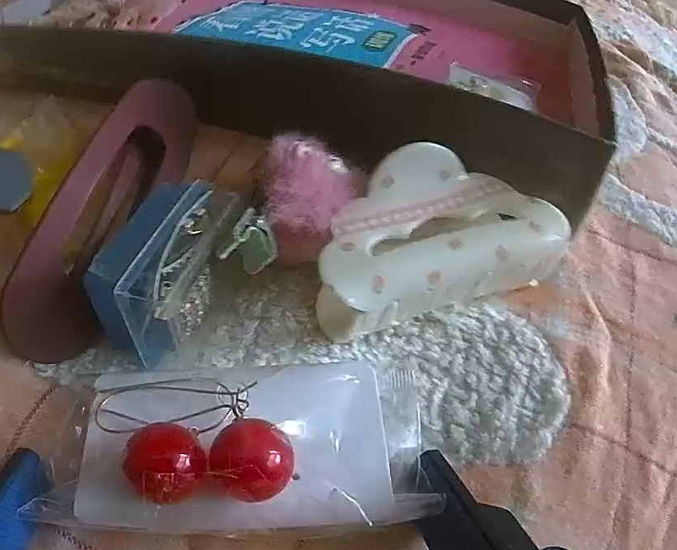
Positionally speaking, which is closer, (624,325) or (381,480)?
(381,480)

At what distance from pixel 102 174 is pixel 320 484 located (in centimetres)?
10.5

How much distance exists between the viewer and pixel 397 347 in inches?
5.35

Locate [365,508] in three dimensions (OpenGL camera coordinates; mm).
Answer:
(7, -49, -99)

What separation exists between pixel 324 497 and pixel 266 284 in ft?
0.218

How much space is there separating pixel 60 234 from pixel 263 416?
0.241 feet

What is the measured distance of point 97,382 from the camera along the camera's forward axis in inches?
4.68

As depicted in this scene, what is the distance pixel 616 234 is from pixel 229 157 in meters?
0.149

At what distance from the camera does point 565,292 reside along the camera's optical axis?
0.152 meters

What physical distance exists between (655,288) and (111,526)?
0.598 ft

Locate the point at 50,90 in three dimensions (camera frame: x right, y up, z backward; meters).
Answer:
(-0.136, 0.095, -0.206)

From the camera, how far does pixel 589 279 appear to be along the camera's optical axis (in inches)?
6.13

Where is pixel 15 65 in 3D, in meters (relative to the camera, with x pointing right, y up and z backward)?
(-0.157, 0.114, -0.203)

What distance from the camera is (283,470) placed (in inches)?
3.73

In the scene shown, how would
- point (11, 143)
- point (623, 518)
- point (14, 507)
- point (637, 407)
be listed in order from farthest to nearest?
point (11, 143) → point (637, 407) → point (623, 518) → point (14, 507)

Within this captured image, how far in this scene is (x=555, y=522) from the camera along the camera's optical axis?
0.344ft

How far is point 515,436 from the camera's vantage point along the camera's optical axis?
0.120 m

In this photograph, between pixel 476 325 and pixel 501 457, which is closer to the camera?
pixel 501 457

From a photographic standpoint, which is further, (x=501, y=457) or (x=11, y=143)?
(x=11, y=143)

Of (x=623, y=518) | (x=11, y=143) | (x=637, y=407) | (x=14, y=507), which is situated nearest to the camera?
(x=14, y=507)

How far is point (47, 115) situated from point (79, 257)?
0.379 feet

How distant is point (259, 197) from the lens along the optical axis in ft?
0.444

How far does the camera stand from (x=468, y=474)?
113mm
